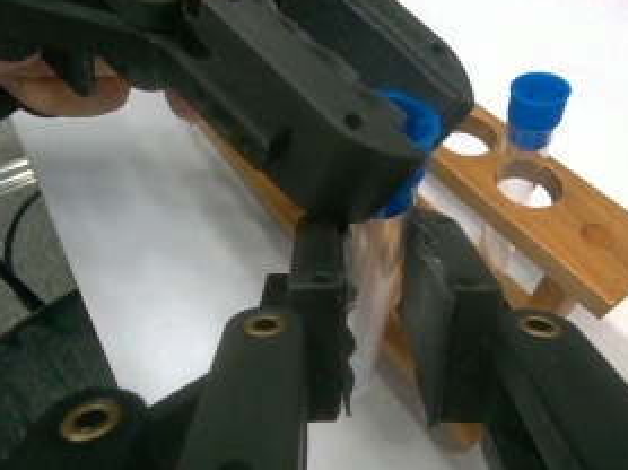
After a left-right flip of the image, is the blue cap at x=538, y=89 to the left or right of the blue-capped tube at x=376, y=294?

left

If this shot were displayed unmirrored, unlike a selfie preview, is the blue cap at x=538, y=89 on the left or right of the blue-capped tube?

right

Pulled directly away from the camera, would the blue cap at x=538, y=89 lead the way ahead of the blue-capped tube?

yes

